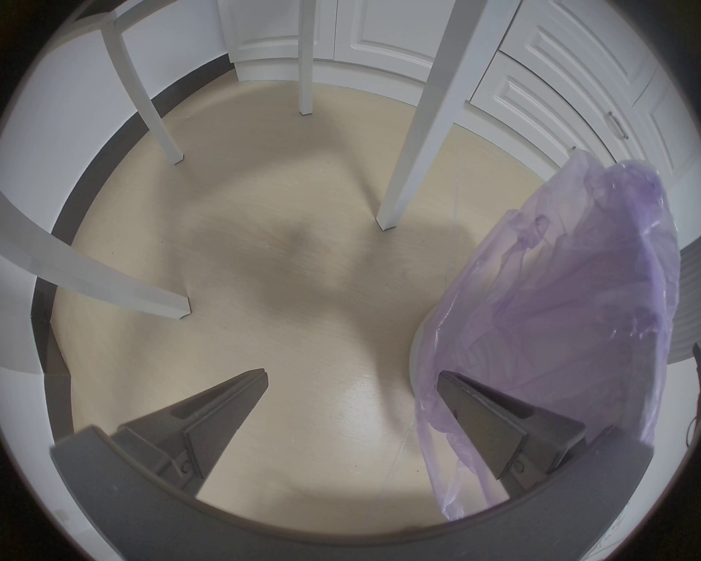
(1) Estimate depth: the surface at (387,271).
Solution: 266 mm
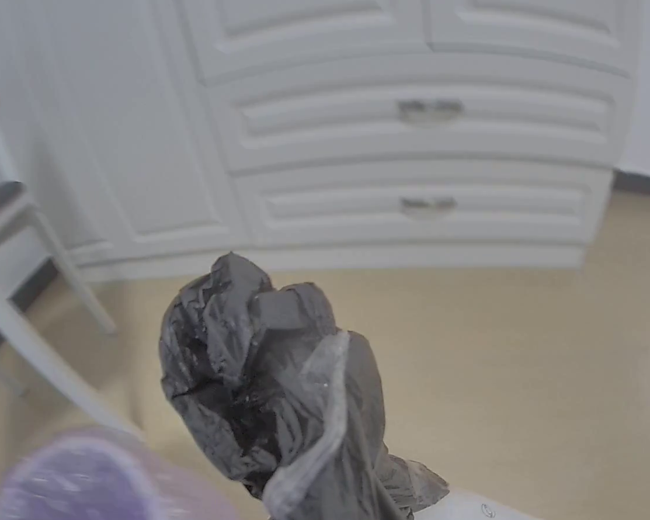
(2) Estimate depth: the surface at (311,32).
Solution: 449 mm
